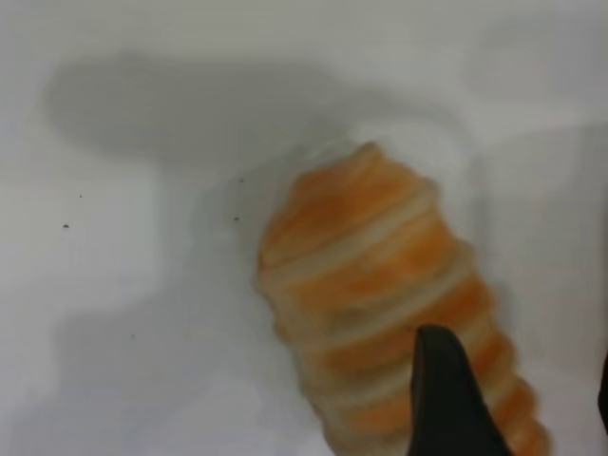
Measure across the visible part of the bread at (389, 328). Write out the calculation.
True size ≈ 6.8 cm
Endpoints: (296, 369), (487, 286)
Size in the image = √((487 - 296)² + (369 - 286)²) = 208 px
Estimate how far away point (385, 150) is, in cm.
20.4
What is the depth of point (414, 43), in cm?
20.4
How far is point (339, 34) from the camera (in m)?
0.198
